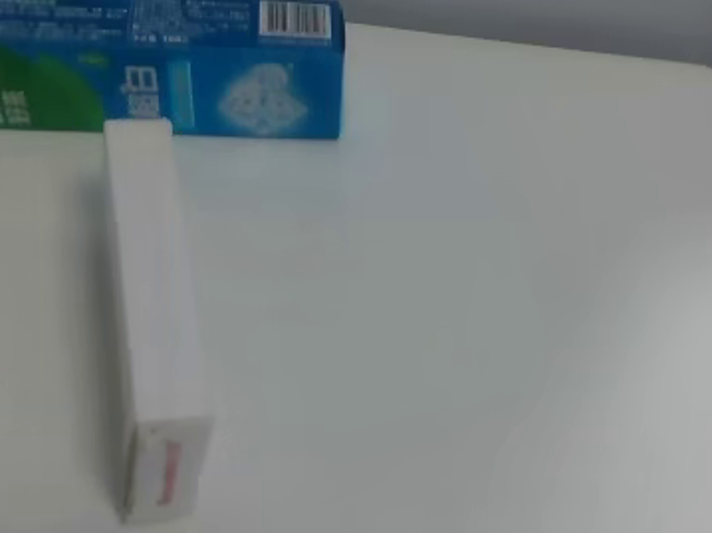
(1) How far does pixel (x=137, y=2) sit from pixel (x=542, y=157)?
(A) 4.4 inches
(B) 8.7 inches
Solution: B
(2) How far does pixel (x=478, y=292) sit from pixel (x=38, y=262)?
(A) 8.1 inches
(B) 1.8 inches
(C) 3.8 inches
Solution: A
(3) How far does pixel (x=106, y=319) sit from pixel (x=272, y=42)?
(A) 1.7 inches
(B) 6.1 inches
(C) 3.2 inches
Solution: B
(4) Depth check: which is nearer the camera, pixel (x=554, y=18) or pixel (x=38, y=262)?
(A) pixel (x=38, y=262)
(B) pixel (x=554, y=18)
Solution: A
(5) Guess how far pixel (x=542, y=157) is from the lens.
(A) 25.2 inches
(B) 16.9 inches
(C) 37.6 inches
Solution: A
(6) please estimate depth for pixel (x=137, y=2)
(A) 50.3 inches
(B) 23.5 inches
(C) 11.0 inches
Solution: B
